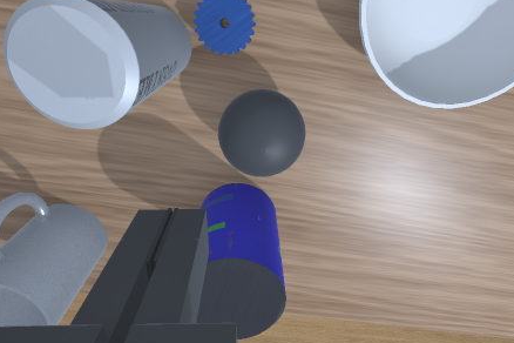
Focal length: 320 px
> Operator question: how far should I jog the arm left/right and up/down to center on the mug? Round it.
14 centimetres left, 11 centimetres down
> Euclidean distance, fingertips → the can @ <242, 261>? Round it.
11 centimetres
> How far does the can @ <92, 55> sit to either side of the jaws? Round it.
4 centimetres left
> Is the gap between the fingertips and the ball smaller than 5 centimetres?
no
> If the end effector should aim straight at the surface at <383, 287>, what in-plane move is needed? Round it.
17 centimetres right, 21 centimetres down
